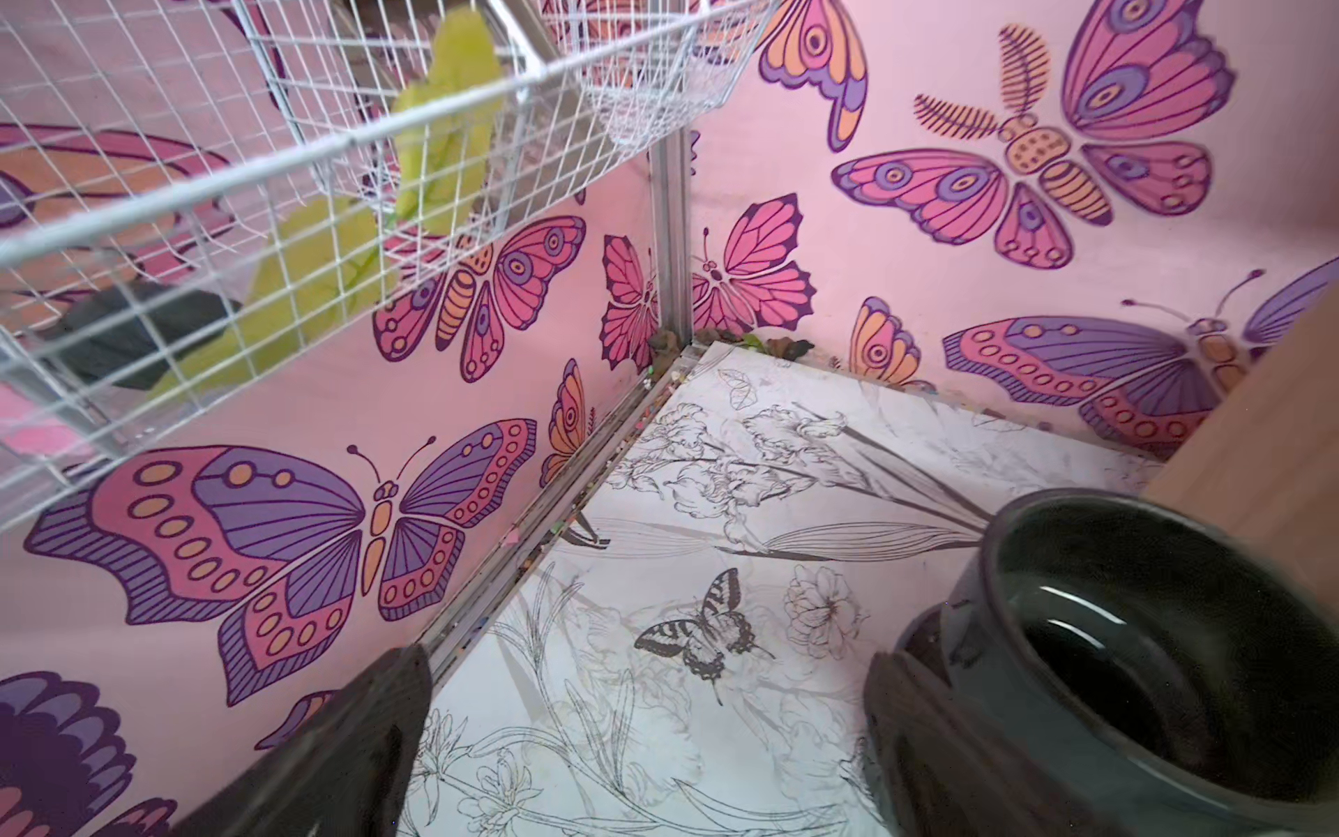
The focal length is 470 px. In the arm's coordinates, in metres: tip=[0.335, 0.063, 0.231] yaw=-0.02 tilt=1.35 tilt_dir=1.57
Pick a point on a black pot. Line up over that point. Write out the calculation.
Black pot: pixel (1146, 652)
Spot straight below the gripper: below the picture
Gap right in the picture ≈ 0.177 m
Gap up in the picture ≈ 0.039 m
Picture right, in the arm's axes = (cos(yaw), sin(yaw)) = (cos(-0.02), sin(-0.02)) = (1.000, -0.020)
Picture up, in the arm's axes = (-sin(yaw), cos(yaw)) = (0.020, 1.000)
Move = gap right · picture right + gap up · picture up = 0.177 · (1.000, -0.020) + 0.039 · (0.020, 1.000) = (0.178, 0.035) m
Target = tip + move = (0.335, 0.063) + (0.178, 0.035) = (0.513, 0.098) m
Length of the move = √(0.178² + 0.035²) = 0.181 m
Lined up already (within 0.02 m)? 0.181 ≥ 0.02, so no
